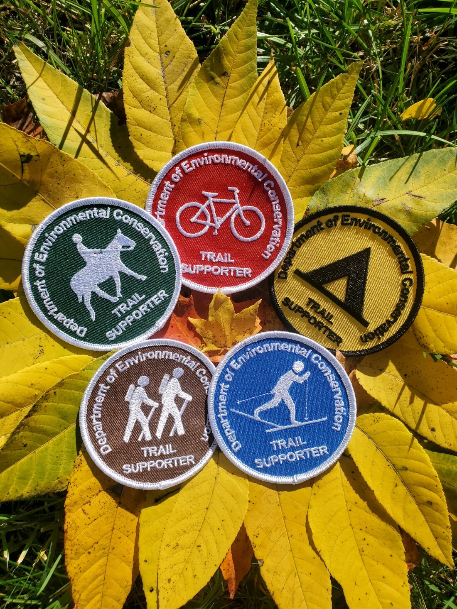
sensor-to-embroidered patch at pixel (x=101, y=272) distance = 0.294 m.
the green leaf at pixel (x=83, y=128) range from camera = 0.302 m.
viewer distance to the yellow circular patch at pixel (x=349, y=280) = 0.304 m.
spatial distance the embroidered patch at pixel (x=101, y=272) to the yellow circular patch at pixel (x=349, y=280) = 0.121 m.
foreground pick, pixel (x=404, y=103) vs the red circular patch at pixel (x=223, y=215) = The red circular patch at pixel (x=223, y=215).
